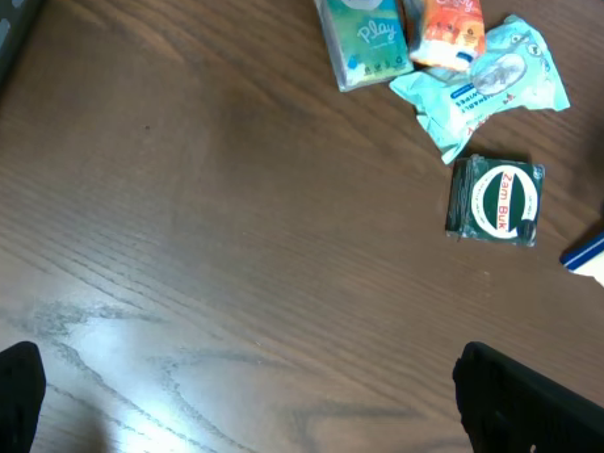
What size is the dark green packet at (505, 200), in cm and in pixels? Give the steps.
Physical size ~ 6.5 cm
Edges: (451, 194), (538, 205)
Size in the image = sqrt((538 - 451)**2 + (205 - 194)**2) = 88 px
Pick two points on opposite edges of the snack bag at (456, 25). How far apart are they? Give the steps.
Physical size ~ 4.9 cm
Edges: (409, 25), (483, 25)
Size in the image = 483 - 409 = 74 px
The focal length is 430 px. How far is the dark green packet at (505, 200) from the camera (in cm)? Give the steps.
Distance from the camera = focal length * physical size / size in the image = 430 * 6.5 / 88 = 31.8 cm
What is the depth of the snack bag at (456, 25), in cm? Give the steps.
Distance from the camera = focal length * physical size / size in the image = 430 * 4.9 / 74 = 28.5 cm
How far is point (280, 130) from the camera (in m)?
0.324
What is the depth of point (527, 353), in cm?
35.5
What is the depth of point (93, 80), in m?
0.306
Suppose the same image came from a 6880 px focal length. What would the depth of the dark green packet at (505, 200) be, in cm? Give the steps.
Distance from the camera = focal length * physical size / size in the image = 6880 * 6.5 / 88 = 508.2 cm
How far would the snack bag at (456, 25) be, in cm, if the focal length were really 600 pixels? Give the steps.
Distance from the camera = focal length * physical size / size in the image = 600 * 4.9 / 74 = 39.7 cm
